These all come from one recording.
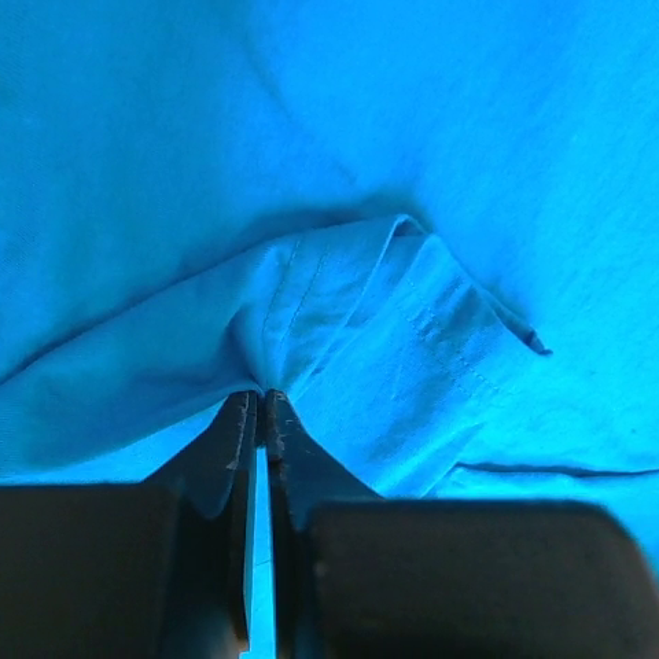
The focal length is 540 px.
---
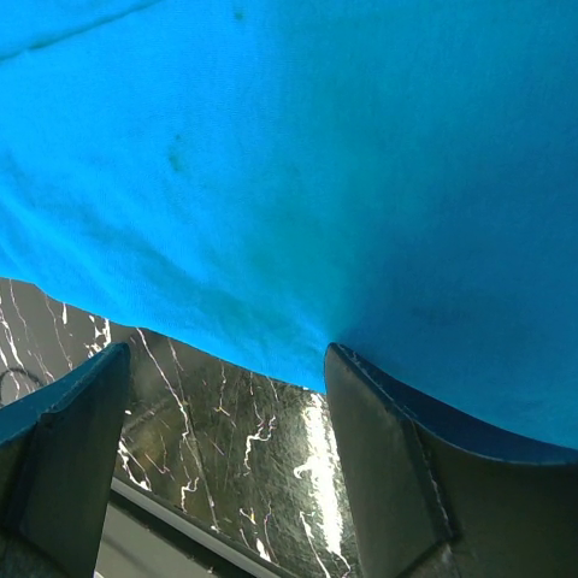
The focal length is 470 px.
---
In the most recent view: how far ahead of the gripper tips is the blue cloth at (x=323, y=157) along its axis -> 0.034 m
